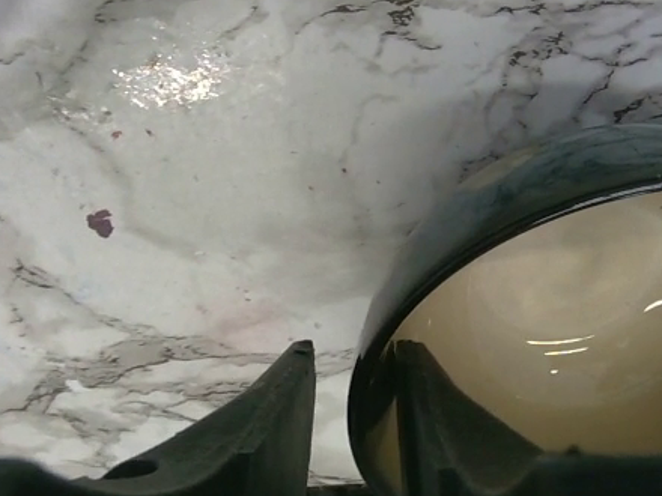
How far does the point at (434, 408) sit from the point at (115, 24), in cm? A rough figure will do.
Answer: 12 cm
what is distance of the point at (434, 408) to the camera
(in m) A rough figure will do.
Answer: 0.10 m
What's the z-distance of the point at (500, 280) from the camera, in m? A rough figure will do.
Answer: 0.17 m
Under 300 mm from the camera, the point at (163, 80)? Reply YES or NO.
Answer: YES
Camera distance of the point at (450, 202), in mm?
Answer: 126 mm
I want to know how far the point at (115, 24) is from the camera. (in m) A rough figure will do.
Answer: 0.15 m
